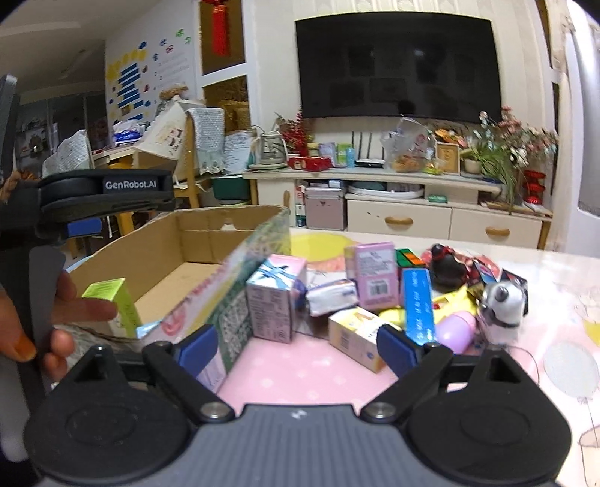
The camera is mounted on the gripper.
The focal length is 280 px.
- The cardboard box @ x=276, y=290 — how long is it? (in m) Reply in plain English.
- Along its longest axis, the cardboard box @ x=276, y=290 measures 0.093 m.
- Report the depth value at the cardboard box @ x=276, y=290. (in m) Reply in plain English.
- In this image, the depth of the cardboard box @ x=276, y=290 is roughly 0.257 m.
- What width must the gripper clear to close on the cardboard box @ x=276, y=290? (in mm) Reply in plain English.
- The estimated width of the cardboard box @ x=276, y=290 is 59 mm.
